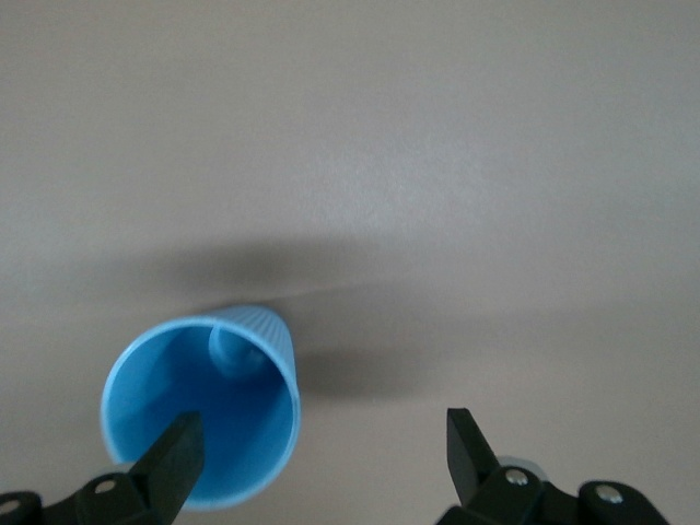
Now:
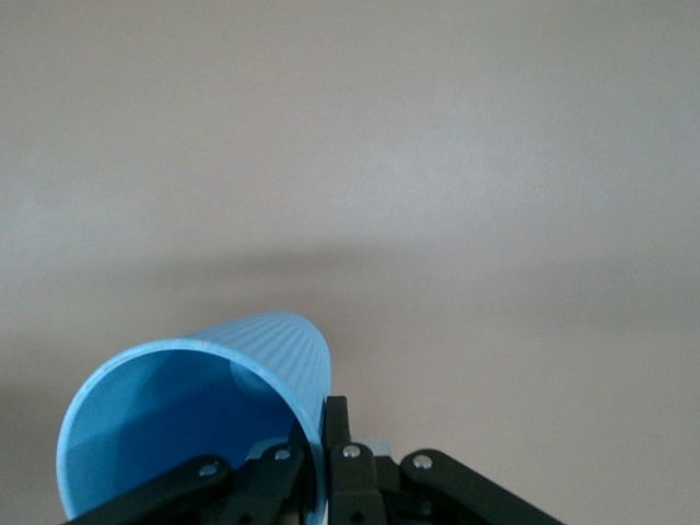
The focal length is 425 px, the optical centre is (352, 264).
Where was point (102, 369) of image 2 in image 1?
moved
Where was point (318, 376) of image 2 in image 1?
moved
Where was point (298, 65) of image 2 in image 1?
[172, 22]
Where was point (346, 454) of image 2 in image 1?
on the gripper
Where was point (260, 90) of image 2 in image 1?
[110, 64]
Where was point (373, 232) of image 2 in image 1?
[305, 292]
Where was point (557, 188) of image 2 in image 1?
[590, 217]
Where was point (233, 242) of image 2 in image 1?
[76, 314]
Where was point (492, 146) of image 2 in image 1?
[490, 152]
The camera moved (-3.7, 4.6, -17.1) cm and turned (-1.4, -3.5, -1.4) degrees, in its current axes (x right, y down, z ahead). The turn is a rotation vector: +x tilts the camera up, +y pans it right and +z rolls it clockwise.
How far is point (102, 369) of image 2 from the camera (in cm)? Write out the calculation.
In image 1: it moved, so can't triangulate
Depth by eye ≈ 13.3 cm
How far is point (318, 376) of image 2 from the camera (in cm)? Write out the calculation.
In image 1: it moved, so can't triangulate
Depth by eye ≈ 17.1 cm
